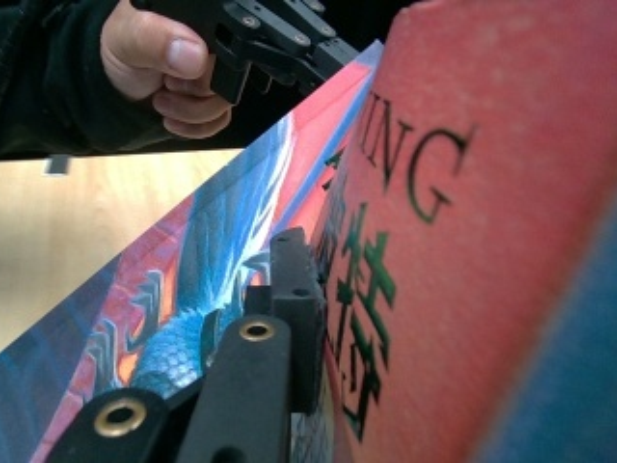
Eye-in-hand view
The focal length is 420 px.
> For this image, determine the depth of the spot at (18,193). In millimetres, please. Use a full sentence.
The camera is separated from the spot at (18,193) by 406 millimetres.
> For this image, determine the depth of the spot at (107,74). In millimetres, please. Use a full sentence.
The camera is separated from the spot at (107,74) by 216 millimetres.
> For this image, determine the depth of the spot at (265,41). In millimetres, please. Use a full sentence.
The camera is separated from the spot at (265,41) by 184 millimetres.
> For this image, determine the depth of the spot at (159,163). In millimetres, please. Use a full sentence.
The camera is separated from the spot at (159,163) by 502 millimetres.
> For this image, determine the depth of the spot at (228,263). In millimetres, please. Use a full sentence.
The camera is separated from the spot at (228,263) by 137 millimetres.
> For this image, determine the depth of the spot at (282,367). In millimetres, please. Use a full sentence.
The camera is separated from the spot at (282,367) by 65 millimetres.
